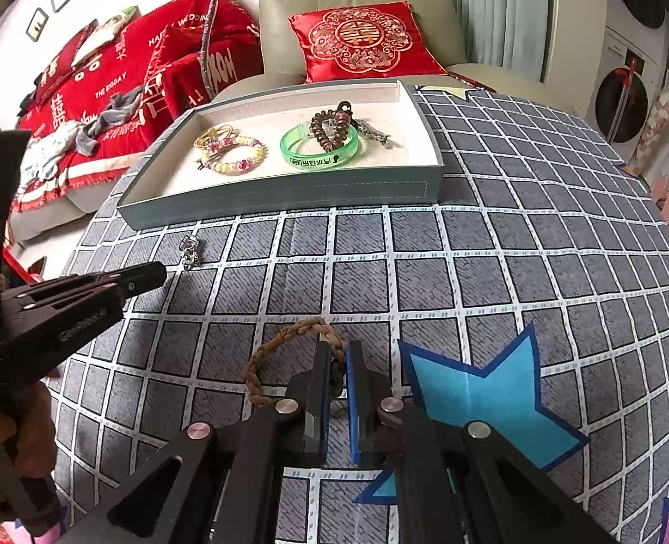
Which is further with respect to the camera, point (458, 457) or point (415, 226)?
point (415, 226)

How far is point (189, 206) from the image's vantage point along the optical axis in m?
0.211

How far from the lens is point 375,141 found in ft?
0.857

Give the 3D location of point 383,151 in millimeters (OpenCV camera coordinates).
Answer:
(46, -114, 249)

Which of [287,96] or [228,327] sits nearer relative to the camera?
[228,327]

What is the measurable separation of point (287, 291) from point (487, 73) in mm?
896

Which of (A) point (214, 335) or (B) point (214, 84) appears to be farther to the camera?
(B) point (214, 84)

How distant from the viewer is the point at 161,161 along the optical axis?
273 millimetres

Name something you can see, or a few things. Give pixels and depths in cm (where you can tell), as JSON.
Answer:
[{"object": "silver pendant", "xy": [190, 251], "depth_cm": 20.5}, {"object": "red cushion", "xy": [366, 41], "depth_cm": 62.8}, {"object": "blue paper star", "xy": [476, 398], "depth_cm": 12.5}, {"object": "braided brown bracelet", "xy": [287, 338]}, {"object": "grey-blue tray", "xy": [287, 194], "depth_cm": 20.3}]

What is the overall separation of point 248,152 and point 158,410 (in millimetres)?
254

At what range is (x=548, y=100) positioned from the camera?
0.469 metres

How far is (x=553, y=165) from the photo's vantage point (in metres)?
0.228

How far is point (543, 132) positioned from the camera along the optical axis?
0.274m

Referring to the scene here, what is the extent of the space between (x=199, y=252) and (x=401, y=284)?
0.502ft

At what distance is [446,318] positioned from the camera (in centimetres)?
15.3

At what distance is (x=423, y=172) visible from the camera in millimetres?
181

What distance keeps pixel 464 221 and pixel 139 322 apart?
0.835 feet

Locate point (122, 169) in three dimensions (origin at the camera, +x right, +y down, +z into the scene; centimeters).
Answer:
(-83.1, -41.0, 83.5)
